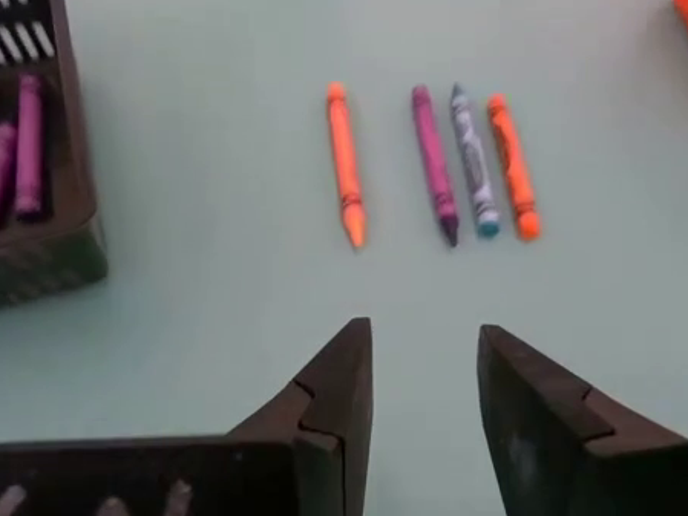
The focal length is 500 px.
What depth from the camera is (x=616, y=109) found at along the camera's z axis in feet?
0.838

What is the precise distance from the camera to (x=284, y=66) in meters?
0.262

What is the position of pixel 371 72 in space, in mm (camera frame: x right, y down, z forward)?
(15, -98, 262)

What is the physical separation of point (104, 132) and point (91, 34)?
0.071 metres

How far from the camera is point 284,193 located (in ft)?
0.728

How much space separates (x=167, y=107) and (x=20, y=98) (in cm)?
6.1

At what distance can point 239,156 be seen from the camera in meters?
0.232

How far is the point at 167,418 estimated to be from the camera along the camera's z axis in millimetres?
171

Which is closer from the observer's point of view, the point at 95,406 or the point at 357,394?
the point at 357,394

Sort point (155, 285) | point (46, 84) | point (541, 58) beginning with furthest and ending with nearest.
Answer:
point (541, 58) > point (46, 84) > point (155, 285)

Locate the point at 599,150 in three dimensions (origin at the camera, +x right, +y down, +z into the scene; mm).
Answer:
(129, -54, 240)

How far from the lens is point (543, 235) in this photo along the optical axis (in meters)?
0.213

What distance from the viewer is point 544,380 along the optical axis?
0.074 metres

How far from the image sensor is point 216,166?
0.229 meters

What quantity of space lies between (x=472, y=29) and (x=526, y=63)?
0.125 ft

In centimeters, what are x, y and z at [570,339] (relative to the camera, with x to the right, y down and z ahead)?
(8.9, 3.2, 18.7)

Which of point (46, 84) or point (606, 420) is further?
point (46, 84)

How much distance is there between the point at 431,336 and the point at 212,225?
10.1 cm

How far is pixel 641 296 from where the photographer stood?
0.645 ft

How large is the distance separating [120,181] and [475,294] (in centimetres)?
15.9

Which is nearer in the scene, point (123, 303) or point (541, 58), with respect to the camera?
point (123, 303)

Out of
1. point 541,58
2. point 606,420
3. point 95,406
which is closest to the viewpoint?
point 606,420

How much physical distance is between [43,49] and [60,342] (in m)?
0.148
